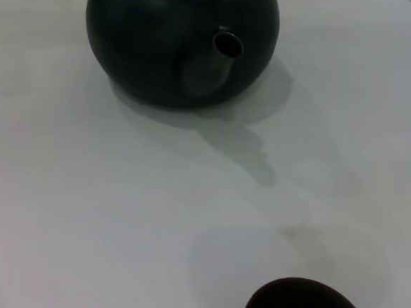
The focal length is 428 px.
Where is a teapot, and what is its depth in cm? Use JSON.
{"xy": [170, 31], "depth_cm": 24.2}
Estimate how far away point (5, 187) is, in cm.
24.4
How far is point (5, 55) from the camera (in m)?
0.338
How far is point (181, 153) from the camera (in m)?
0.271
